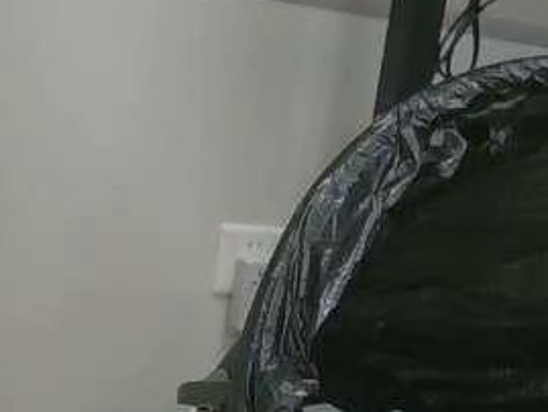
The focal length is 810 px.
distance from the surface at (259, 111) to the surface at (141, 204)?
17.2 cm

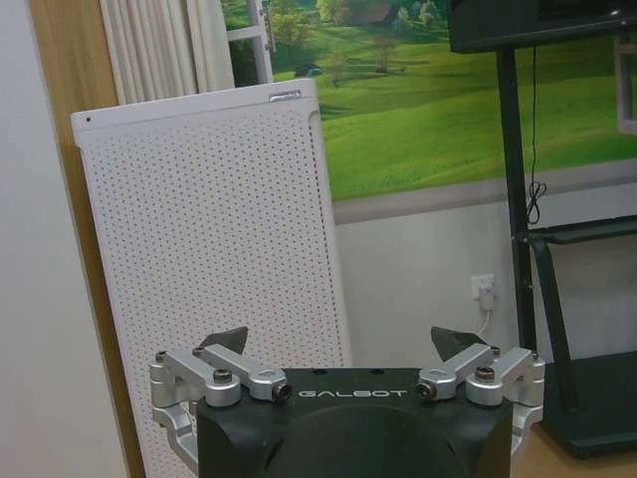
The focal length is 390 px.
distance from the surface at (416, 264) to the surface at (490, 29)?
76.1 cm

